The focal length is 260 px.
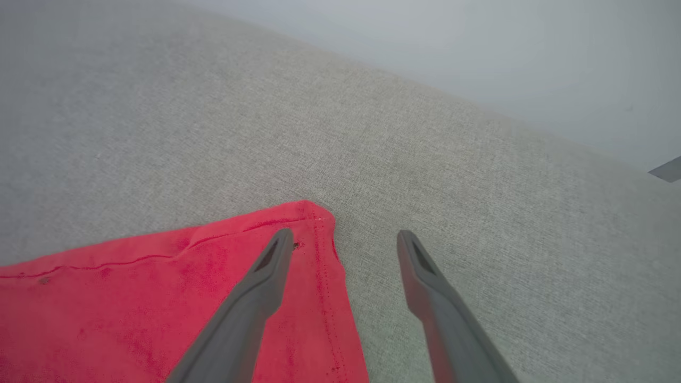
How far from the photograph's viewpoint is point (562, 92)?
32.5cm

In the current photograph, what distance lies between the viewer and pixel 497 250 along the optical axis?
181 mm

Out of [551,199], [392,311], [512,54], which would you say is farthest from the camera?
[512,54]

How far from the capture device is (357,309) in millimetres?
161

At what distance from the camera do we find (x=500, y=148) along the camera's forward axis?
225 millimetres

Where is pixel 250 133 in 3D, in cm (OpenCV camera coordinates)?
(-7.3, -4.6, 21.8)

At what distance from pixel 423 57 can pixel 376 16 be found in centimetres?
8.3

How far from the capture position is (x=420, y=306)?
3.17 inches

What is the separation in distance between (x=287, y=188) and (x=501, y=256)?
0.157 meters

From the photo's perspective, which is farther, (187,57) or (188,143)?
(187,57)

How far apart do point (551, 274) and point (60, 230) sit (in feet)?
1.135

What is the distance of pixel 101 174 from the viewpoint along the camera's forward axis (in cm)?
20.0

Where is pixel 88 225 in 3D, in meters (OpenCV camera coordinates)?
(-0.180, 0.026, 0.183)

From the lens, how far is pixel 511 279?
0.172 m

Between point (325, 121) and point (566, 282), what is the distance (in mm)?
212

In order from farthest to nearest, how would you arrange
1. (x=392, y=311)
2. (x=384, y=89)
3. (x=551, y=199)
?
(x=384, y=89), (x=551, y=199), (x=392, y=311)

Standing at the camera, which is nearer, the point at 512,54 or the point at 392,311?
the point at 392,311

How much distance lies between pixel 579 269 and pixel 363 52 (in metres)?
0.361

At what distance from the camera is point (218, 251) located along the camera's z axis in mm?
168

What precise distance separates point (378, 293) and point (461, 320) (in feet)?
0.338

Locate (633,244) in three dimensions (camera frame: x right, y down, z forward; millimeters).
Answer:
(222, 41, 189)

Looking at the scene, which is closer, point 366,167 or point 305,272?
point 305,272

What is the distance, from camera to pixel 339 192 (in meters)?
0.195
